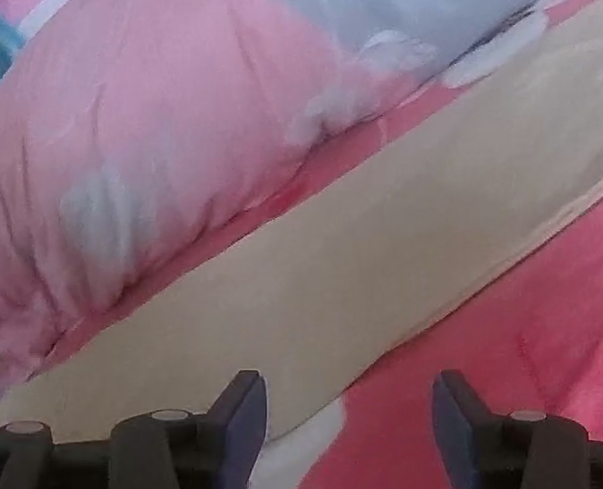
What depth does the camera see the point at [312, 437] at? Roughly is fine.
31 cm

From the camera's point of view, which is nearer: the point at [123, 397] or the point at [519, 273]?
The point at [519, 273]

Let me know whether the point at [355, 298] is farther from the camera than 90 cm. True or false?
False

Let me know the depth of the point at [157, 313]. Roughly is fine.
53 cm

